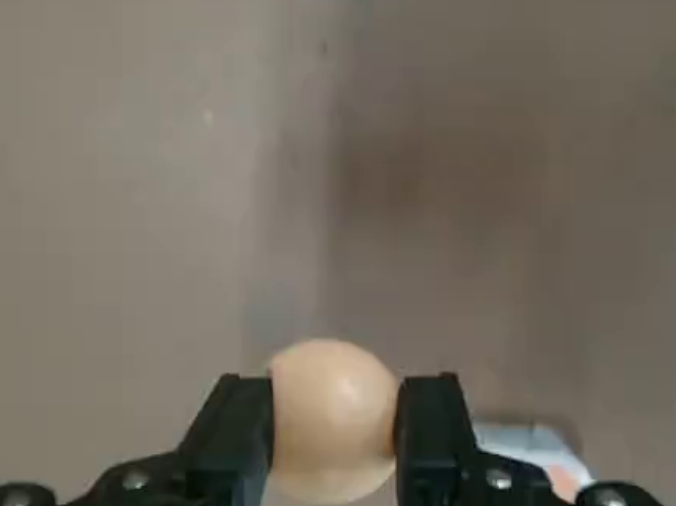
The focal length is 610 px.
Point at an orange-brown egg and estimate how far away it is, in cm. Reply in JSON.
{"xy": [330, 417], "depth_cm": 12.7}
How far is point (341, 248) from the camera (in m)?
0.324
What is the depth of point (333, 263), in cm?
32.6
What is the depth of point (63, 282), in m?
0.315
